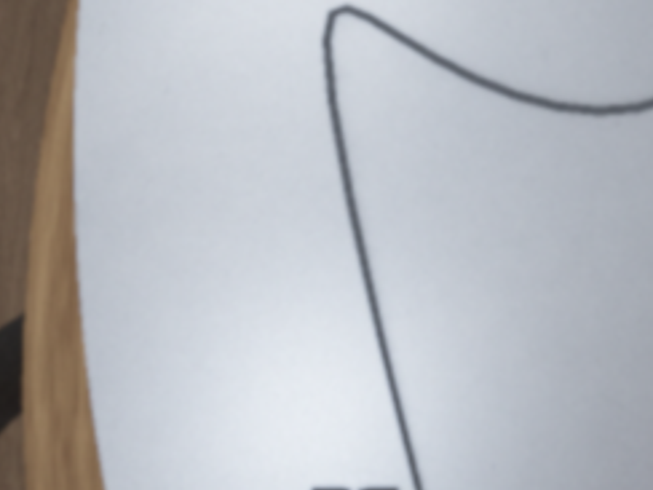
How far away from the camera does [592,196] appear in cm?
24.1

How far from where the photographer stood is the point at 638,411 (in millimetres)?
262

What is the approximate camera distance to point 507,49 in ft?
0.762

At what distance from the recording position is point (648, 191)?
9.34 inches

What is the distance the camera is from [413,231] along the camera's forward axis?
25.6 cm
